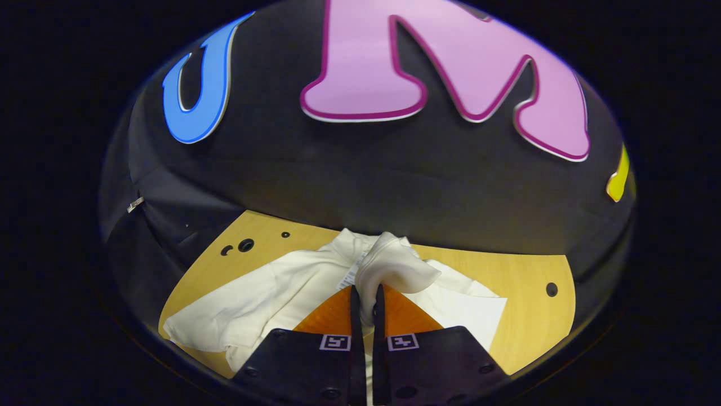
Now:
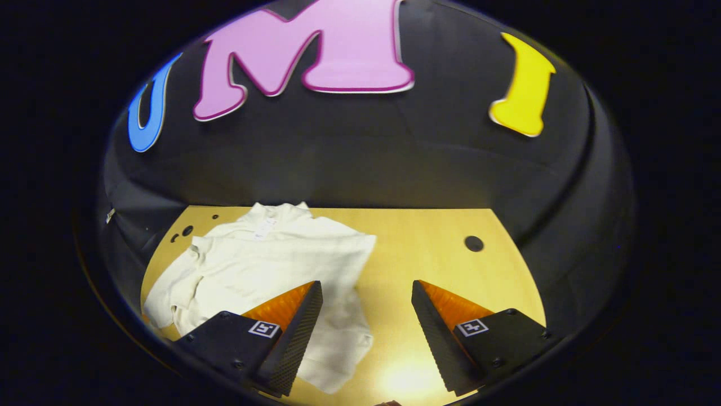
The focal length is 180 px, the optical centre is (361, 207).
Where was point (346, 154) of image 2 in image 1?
[500, 203]
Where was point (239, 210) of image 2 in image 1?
[320, 232]
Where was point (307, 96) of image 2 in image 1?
[508, 138]
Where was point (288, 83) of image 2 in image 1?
[495, 112]
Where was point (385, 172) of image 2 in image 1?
[516, 222]
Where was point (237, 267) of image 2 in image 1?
hidden
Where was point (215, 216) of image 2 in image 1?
[285, 234]
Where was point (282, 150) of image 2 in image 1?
[435, 187]
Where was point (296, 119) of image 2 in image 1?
[478, 156]
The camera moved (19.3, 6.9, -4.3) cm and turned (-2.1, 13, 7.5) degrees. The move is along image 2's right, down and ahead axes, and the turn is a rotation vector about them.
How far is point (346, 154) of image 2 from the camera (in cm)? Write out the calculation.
In image 1: (500, 203)
Lens distortion: too large to triangulate
Depth by eye ≈ 32.1 cm
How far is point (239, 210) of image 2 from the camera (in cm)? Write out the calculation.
In image 1: (320, 232)
Lens distortion: too large to triangulate
Depth by eye ≈ 48.3 cm
